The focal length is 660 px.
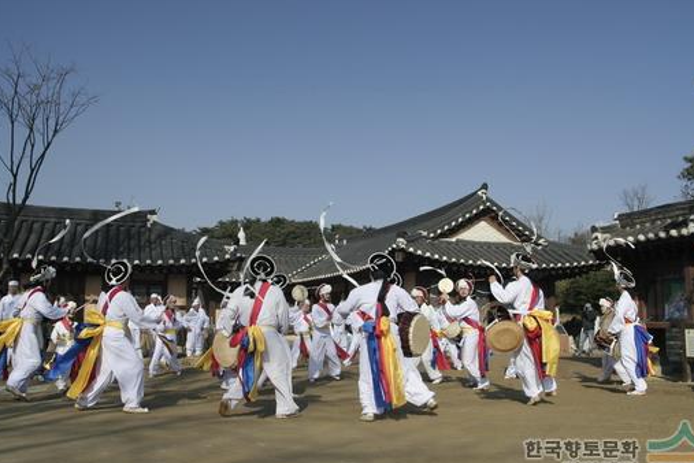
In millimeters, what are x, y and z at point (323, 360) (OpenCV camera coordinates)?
(-427, 2347, 11989)

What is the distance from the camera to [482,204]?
21.3 m

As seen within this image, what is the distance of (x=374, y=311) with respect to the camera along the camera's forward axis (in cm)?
744

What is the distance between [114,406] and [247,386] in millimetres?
1995

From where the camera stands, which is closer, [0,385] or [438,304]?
[0,385]

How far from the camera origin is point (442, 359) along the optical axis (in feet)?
38.1

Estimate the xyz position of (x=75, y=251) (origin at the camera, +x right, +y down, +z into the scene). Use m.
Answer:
(-6.94, 0.51, 16.62)

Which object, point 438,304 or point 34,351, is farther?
point 438,304

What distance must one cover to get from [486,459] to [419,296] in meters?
6.88

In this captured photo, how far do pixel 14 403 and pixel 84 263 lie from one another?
8603 mm

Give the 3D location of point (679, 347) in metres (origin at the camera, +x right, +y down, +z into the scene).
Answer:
(6.29, 2.19, 12.82)

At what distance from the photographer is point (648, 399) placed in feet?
29.5

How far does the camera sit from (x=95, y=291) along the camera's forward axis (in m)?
16.6

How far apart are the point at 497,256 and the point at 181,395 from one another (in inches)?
503

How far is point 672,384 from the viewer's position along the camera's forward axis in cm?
1113

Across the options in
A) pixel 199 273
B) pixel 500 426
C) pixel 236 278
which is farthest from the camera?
pixel 236 278

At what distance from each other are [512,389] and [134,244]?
11.5 metres

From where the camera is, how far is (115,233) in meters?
18.4

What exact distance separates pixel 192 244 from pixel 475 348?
33.6 ft

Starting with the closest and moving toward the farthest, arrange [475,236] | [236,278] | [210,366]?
[210,366] < [475,236] < [236,278]

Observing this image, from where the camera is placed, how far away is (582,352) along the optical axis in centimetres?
1911

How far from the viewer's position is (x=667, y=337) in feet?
44.1

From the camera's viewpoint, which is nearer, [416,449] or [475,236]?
[416,449]
